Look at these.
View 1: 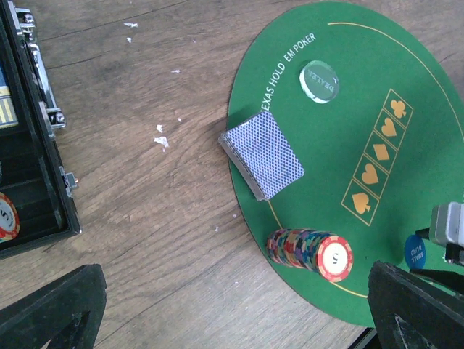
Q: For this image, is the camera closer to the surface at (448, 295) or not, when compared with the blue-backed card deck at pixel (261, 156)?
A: yes
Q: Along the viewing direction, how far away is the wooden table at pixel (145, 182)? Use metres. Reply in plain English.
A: From where the picture was taken, the wooden table at pixel (145, 182) is about 0.297m away.
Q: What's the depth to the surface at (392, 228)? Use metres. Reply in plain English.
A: The surface at (392, 228) sits 0.407m from the camera.
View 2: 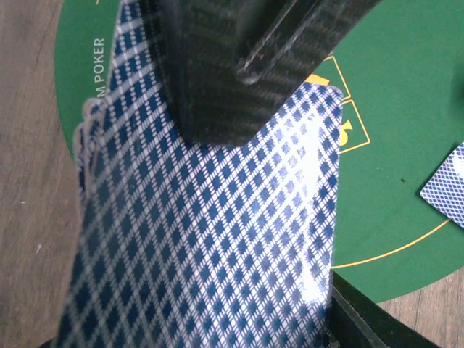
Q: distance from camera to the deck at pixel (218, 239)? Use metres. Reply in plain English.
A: Along the camera's viewing axis, the deck at pixel (218, 239) is 0.058m out.
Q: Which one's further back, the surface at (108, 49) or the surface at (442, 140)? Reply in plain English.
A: Seen from the camera, of the surface at (108, 49) and the surface at (442, 140) the further one is the surface at (108, 49).
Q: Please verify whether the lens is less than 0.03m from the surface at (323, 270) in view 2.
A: no
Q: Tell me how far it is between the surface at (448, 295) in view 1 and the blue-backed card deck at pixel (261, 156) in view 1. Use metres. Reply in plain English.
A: In the real scene, the surface at (448, 295) in view 1 and the blue-backed card deck at pixel (261, 156) in view 1 are separated by 0.256m, point to point.
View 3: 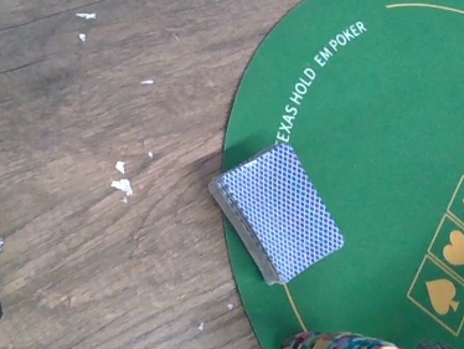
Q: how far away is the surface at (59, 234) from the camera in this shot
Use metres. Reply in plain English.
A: The distance between the lens and the surface at (59, 234) is 0.320m.
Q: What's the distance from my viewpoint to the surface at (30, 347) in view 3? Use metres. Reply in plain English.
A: In camera coordinates, the surface at (30, 347) in view 3 has a depth of 0.293m.
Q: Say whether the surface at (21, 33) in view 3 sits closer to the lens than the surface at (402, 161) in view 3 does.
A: yes
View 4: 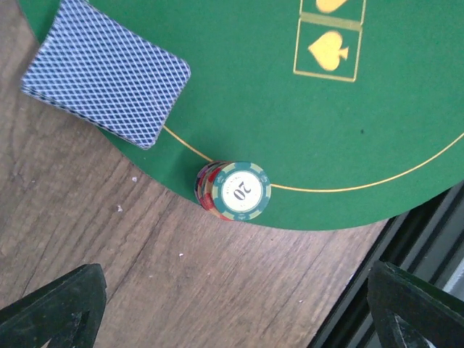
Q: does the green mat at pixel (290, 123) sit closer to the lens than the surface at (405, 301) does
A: no
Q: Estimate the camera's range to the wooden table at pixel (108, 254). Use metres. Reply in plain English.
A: In camera coordinates, the wooden table at pixel (108, 254) has a depth of 0.227m.
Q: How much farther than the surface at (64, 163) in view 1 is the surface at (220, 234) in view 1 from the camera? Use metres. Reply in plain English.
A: The front-to-back separation from the surface at (64, 163) in view 1 back to the surface at (220, 234) in view 1 is 0.043m.
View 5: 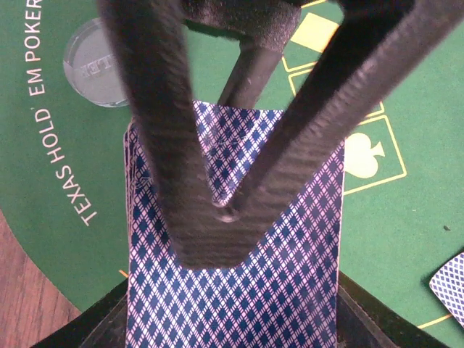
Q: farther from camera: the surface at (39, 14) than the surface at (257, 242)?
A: yes
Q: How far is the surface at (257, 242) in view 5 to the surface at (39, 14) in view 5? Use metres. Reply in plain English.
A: Straight-line distance, the surface at (257, 242) in view 5 to the surface at (39, 14) in view 5: 0.231m.
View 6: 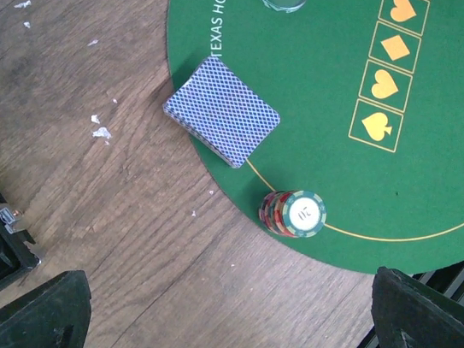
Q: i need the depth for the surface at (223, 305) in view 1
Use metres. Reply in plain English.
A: The picture puts the surface at (223, 305) in view 1 at a depth of 0.304m.
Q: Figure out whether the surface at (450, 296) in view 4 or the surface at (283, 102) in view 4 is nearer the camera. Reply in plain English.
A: Measured from the camera, the closer of the surface at (283, 102) in view 4 and the surface at (450, 296) in view 4 is the surface at (450, 296) in view 4.
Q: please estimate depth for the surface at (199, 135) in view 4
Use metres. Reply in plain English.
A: The distance from the camera to the surface at (199, 135) in view 4 comes out to 0.225m.
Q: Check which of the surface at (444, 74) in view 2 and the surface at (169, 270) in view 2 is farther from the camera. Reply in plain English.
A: Of the surface at (444, 74) in view 2 and the surface at (169, 270) in view 2, the more remote from the camera is the surface at (444, 74) in view 2.
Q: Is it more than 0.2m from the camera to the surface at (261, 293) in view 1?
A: yes
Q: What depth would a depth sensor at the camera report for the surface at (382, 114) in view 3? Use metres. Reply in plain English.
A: The estimated depth of the surface at (382, 114) in view 3 from the camera is 0.452m.
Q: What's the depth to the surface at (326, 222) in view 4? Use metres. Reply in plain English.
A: Measured from the camera, the surface at (326, 222) in view 4 is 0.254m away.
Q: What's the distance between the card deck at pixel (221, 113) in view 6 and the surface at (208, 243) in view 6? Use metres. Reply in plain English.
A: Measured in 3D, the distance from the card deck at pixel (221, 113) in view 6 to the surface at (208, 243) in view 6 is 0.124m.
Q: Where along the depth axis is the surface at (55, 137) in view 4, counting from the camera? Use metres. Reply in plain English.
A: By my estimate, the surface at (55, 137) in view 4 is 0.209m from the camera.
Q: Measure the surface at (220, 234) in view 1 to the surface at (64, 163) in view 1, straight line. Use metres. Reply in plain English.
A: Going straight from the surface at (220, 234) in view 1 to the surface at (64, 163) in view 1 covers 0.173m.
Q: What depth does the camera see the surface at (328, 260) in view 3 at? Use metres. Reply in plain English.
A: The range from the camera to the surface at (328, 260) in view 3 is 0.389m.
